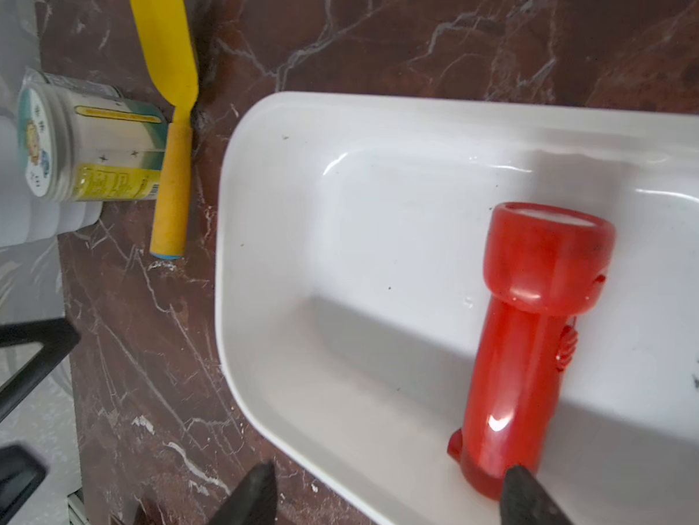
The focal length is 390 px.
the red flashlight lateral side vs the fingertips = Right
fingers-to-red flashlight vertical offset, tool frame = Up 2.7 centimetres
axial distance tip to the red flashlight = 6.7 centimetres
